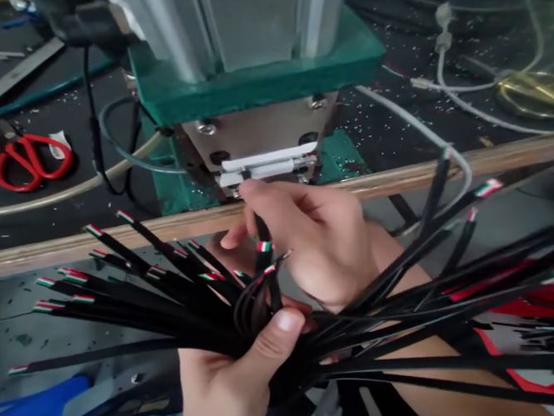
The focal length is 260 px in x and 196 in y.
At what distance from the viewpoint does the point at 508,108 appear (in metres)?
0.291

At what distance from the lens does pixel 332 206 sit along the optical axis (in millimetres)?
151

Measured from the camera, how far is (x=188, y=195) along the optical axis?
0.219 m

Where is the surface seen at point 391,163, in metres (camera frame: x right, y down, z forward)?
(0.107, -0.054, 0.258)

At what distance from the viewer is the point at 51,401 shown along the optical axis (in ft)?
2.068

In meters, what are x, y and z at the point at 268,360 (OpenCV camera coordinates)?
(-0.004, 0.109, 0.132)

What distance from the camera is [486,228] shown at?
41.33 inches

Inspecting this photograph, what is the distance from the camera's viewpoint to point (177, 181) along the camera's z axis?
8.87 inches

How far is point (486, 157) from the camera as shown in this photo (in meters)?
0.237

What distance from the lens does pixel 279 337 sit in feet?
0.453

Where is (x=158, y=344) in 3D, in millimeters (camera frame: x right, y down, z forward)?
(-58, 89, 118)

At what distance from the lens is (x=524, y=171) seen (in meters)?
0.430
